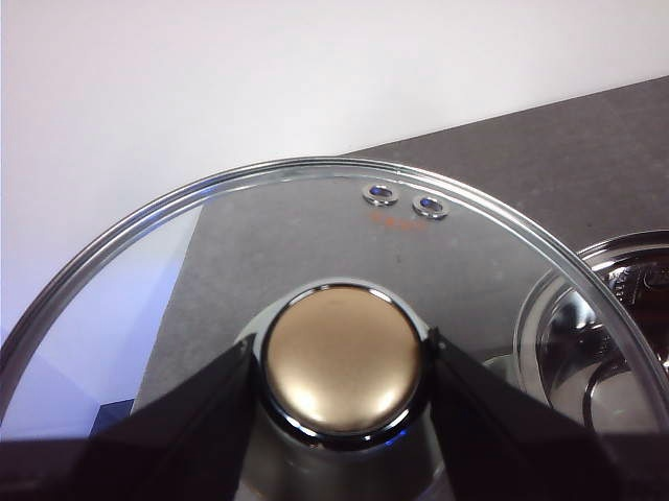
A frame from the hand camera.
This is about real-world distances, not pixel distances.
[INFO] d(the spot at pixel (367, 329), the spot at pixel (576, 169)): 65.8 cm
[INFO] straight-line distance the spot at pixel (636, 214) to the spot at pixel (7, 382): 64.2 cm
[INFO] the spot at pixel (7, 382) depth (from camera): 15.9 cm
